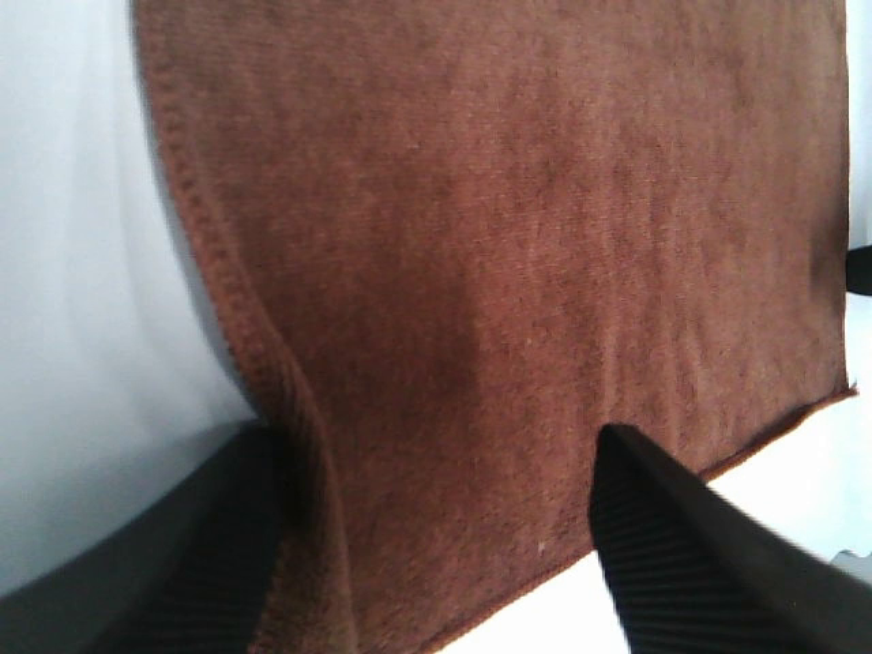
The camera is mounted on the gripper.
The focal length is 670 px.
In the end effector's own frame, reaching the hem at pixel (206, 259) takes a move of 3.9 centimeters left, 3.8 centimeters up and 0.9 centimeters forward.
